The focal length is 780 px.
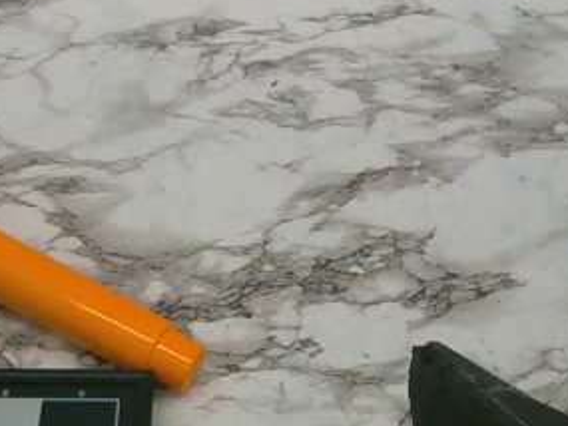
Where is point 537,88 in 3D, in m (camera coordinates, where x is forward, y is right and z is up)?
(0.554, 0.171, 0.084)

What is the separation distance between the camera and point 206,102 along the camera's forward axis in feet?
1.716

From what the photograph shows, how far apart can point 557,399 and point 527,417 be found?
12.39 inches

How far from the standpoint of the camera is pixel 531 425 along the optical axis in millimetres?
101

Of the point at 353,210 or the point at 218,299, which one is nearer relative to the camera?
the point at 218,299

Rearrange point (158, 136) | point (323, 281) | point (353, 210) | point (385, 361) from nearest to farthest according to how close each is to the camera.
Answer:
point (385, 361) → point (323, 281) → point (353, 210) → point (158, 136)

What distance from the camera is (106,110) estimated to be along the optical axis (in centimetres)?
51.3

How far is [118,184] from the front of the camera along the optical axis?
47.0 cm

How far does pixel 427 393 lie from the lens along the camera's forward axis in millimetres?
137

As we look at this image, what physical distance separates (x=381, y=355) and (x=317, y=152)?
0.150m

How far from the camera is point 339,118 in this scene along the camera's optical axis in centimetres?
52.0

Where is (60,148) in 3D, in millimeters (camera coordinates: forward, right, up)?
(487, -141, 41)

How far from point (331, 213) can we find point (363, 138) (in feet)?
0.228

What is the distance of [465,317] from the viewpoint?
0.423 metres

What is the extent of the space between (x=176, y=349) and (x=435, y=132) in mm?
240

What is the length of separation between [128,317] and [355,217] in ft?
0.508

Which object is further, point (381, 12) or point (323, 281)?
point (381, 12)

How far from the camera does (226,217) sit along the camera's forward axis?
1.501 feet

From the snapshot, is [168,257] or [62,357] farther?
[168,257]

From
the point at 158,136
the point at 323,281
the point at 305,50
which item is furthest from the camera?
the point at 305,50

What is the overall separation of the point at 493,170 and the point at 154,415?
0.856 ft

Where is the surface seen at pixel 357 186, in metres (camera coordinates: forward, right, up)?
(0.481, 0.044, 0.016)

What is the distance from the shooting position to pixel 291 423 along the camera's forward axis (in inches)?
14.74
